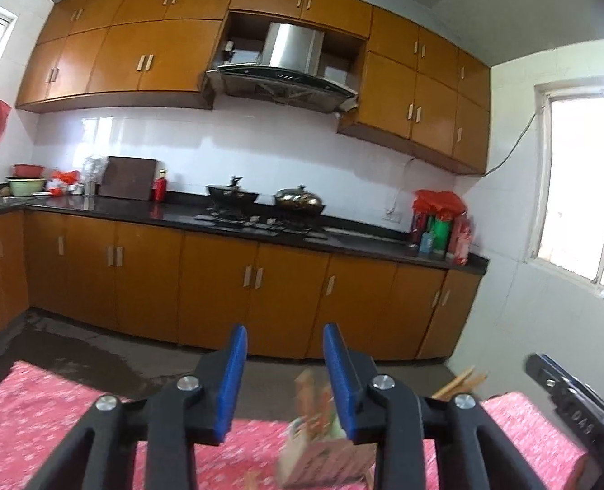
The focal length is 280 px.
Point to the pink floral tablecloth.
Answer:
(38,420)

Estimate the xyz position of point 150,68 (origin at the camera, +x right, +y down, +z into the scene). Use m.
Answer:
(-0.858, -1.057, 1.204)

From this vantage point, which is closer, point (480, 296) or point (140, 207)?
point (140, 207)

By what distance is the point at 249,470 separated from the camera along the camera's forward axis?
281 mm

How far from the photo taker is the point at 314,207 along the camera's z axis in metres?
1.562

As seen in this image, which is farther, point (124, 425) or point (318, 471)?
point (318, 471)

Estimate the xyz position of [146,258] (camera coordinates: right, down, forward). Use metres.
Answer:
(-0.786, 0.057, 1.249)

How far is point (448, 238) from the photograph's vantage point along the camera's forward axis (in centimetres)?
187.2

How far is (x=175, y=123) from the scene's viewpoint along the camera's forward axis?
1.638 m

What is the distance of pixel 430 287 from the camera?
1575 mm

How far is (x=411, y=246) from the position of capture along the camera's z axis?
191.7 cm

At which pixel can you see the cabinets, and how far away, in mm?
[215,285], 1345 mm

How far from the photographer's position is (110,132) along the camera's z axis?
1.553m

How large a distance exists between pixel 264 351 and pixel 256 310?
0.272 m

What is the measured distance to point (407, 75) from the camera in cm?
147.2

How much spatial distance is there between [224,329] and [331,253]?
2.298 feet

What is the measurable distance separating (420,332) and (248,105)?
6.227 ft

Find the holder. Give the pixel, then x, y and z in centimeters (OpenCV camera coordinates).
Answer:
[323,459], at (2.9, 24.2, 24.6)

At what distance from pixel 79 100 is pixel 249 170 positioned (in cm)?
136.0

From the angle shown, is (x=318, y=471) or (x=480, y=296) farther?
(x=480, y=296)
